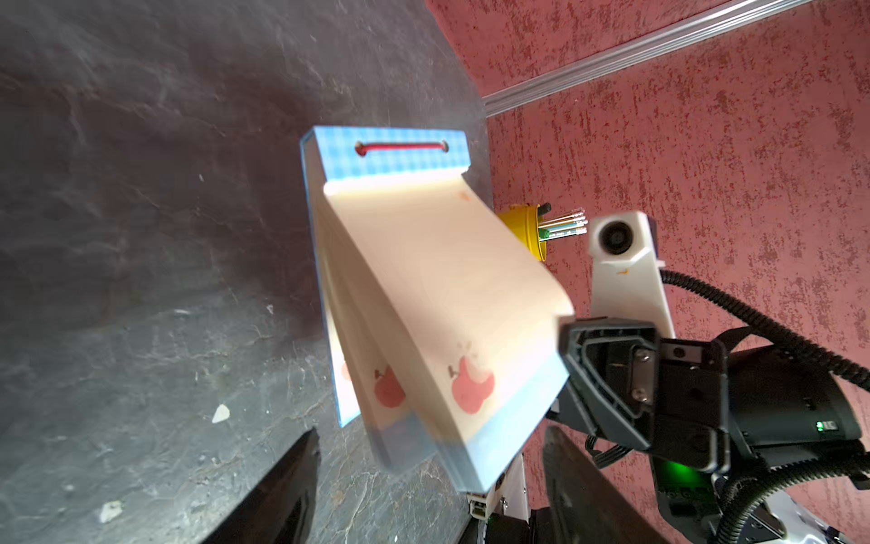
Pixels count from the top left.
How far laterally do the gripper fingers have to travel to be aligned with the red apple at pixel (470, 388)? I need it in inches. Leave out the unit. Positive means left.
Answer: -0.5
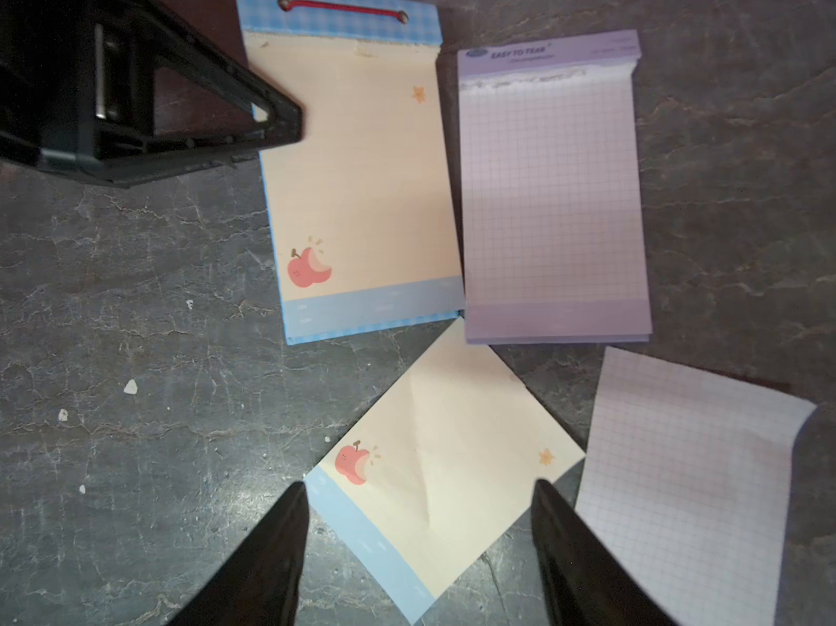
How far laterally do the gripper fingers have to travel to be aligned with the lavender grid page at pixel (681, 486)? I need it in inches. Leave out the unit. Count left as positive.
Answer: -5.1
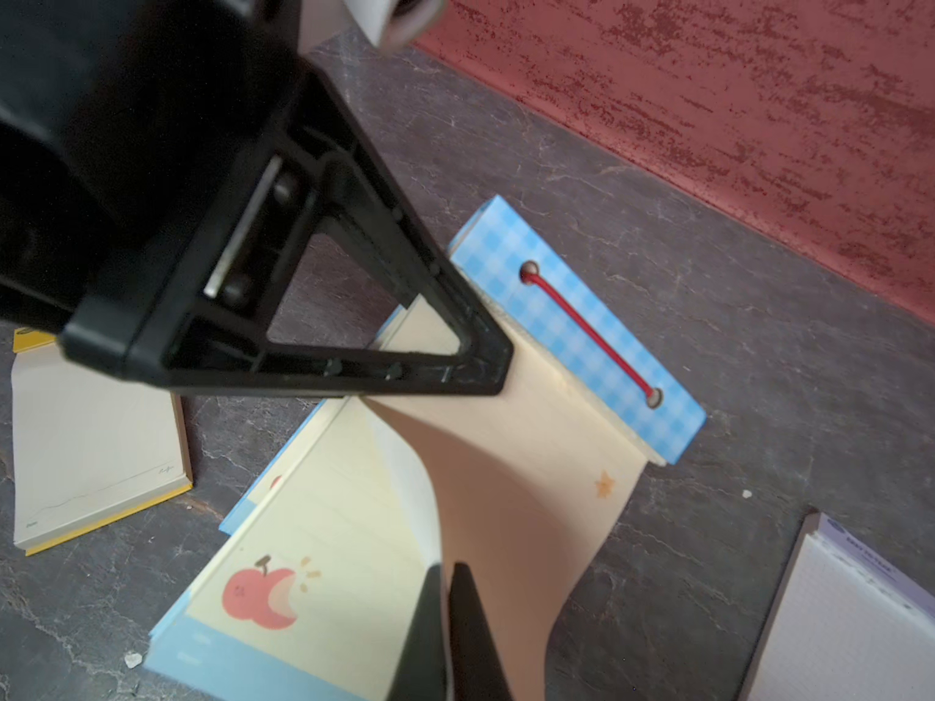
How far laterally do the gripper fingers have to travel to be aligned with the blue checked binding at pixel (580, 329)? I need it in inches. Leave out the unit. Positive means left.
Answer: -1.5
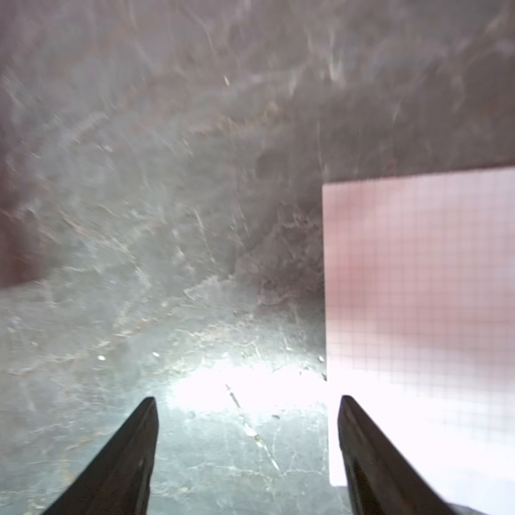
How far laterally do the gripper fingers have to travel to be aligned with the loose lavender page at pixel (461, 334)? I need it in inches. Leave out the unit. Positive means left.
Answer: -3.3
